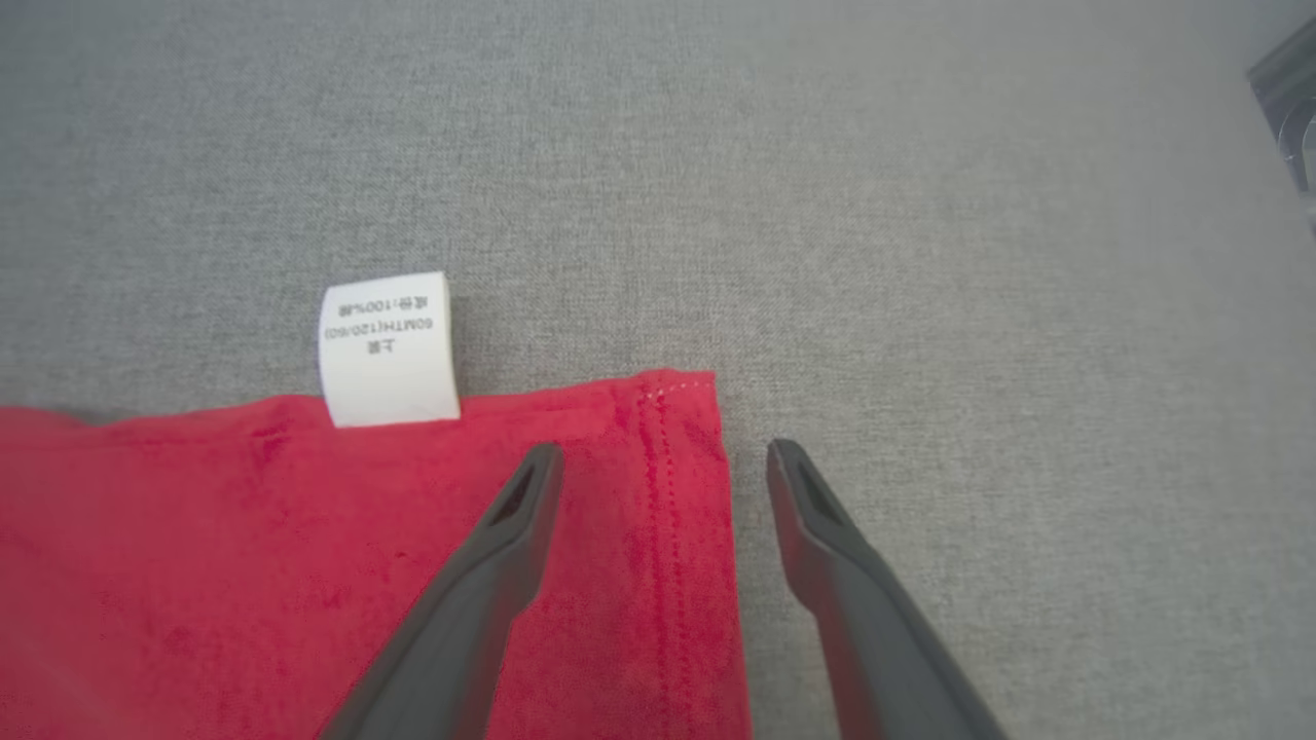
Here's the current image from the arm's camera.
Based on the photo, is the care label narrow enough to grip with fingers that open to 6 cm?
yes

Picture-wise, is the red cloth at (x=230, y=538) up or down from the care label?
down

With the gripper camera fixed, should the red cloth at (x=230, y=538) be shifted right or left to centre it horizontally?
right

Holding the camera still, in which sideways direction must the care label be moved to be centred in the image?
right

